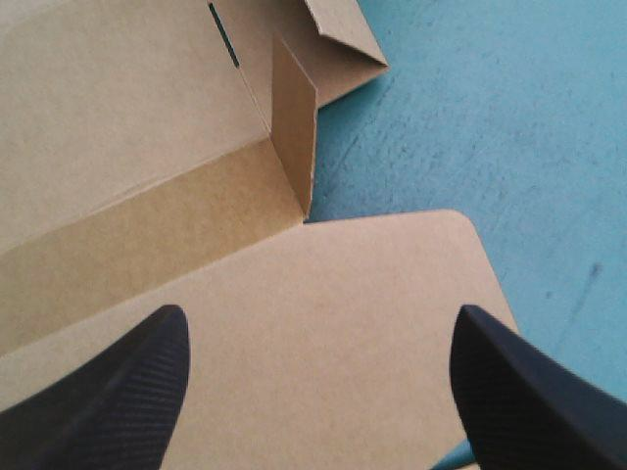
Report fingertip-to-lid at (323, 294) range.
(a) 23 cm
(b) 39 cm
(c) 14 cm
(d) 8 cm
(a) 23 cm

